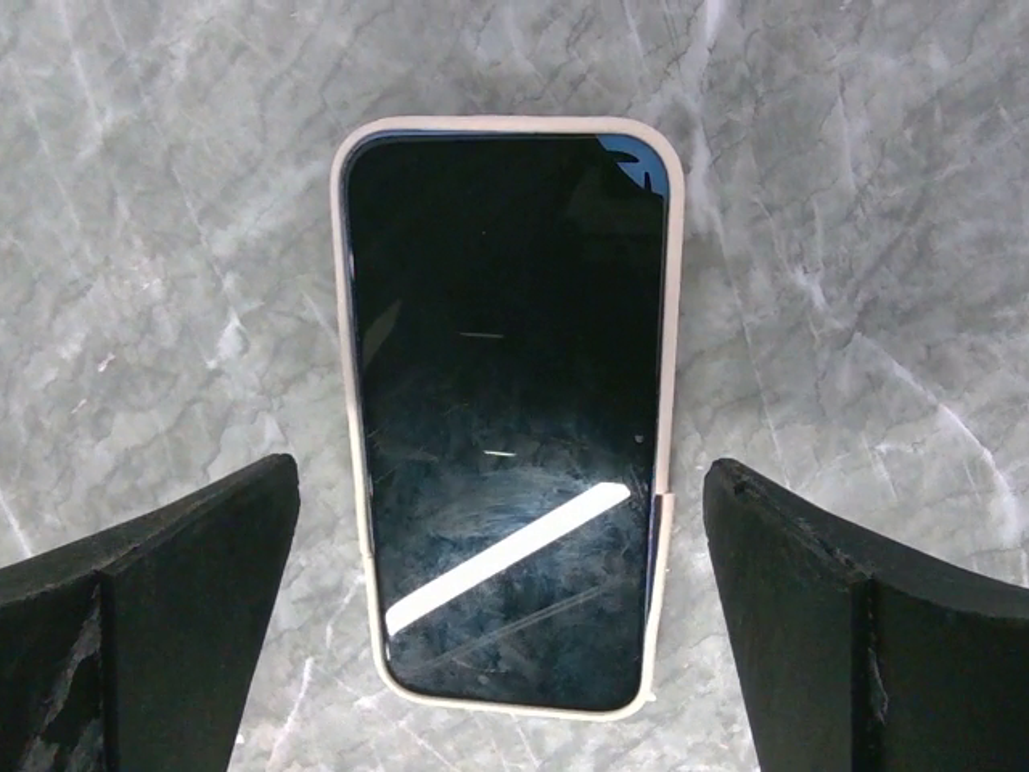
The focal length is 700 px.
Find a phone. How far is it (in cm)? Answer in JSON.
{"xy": [512, 216], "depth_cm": 14.7}
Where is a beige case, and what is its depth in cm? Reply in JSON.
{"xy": [483, 124], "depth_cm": 14.3}
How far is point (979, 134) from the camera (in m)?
0.139
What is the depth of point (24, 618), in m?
0.069
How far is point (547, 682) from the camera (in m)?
0.185
